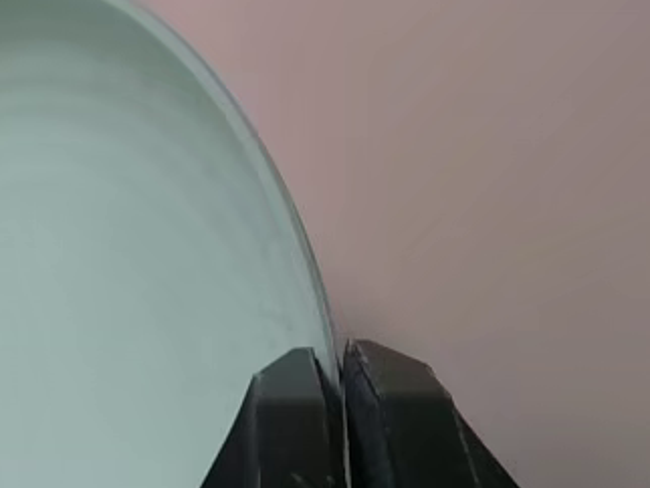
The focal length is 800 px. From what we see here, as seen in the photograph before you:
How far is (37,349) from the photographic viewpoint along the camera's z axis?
0.486 ft

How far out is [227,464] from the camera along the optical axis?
73 millimetres

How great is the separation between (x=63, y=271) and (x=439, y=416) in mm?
91

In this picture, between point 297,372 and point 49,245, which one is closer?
point 297,372

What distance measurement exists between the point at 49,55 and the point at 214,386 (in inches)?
2.66

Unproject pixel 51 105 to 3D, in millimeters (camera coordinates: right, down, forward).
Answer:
(-51, -26, 145)

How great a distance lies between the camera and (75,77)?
0.141 metres

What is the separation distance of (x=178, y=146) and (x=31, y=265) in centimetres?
4.3

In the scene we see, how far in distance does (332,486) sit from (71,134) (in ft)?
0.321

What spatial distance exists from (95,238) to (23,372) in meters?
0.033

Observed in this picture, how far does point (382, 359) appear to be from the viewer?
8.9cm

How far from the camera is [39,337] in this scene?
0.485 feet

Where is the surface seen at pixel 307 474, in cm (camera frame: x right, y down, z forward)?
(-0.2, 2.1, 6.9)

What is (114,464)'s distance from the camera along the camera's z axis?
13.6 centimetres

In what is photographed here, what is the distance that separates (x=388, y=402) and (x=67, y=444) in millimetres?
86

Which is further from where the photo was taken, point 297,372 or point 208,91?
point 208,91

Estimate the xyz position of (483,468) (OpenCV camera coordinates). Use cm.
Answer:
(1.4, 2.1, 7.3)

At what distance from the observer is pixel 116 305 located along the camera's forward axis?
0.138m

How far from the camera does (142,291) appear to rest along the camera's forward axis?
5.31 inches

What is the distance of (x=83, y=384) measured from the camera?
5.55 inches
